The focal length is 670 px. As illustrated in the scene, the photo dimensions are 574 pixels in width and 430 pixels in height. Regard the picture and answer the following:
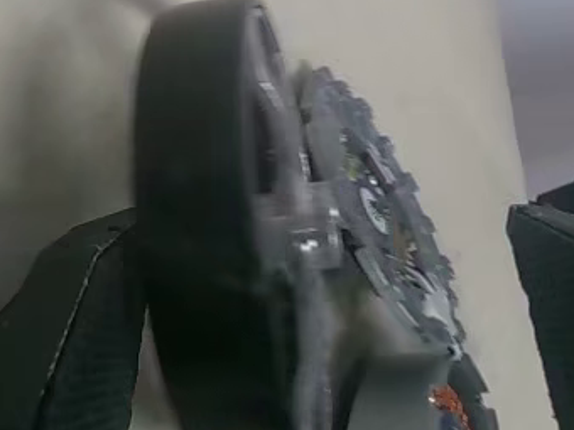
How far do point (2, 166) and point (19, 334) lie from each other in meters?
0.034

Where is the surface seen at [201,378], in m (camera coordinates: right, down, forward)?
(-0.011, 0.020, 0.084)

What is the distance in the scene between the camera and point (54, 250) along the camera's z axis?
3.14 inches

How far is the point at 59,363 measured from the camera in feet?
0.210

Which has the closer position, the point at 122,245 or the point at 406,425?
the point at 122,245

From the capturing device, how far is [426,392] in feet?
0.591

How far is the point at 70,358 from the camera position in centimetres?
6.6

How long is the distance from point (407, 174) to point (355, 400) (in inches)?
3.73

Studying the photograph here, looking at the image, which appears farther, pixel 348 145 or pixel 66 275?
pixel 348 145

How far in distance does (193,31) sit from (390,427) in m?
0.120

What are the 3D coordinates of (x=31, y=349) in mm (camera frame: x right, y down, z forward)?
(-25, 13, 65)

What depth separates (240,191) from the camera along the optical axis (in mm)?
79

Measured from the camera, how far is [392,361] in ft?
0.642

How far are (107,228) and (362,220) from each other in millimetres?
114

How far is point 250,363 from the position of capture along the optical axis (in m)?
0.082

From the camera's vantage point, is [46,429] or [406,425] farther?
[406,425]

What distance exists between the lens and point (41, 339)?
0.217ft

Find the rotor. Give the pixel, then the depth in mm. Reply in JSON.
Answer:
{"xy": [225, 235], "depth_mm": 78}
